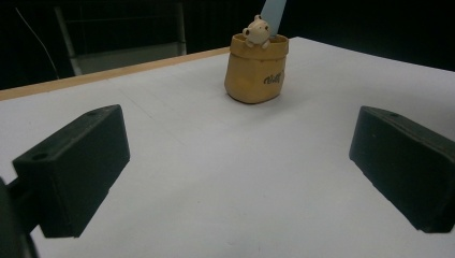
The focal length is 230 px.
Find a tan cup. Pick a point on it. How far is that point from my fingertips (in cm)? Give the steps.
Where the fingertips would meet: pixel (238, 119), depth ≈ 10.8 cm
Tan cup: pixel (254, 73), depth ≈ 28.9 cm
Forward = object depth - fingertip depth = 28.9 - 10.8 = 18.1 cm
Right of the fingertips ≈ 2.8 cm
Down from the fingertips ≈ -6.4 cm
Total distance = sqrt(forward^2 + right^2 + down^2) = sqrt(18.1^2 + 2.8^2 + (-6.4)^2) = 19.4 cm
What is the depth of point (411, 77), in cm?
42.0
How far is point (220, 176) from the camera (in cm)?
20.0
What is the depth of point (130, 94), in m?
0.328
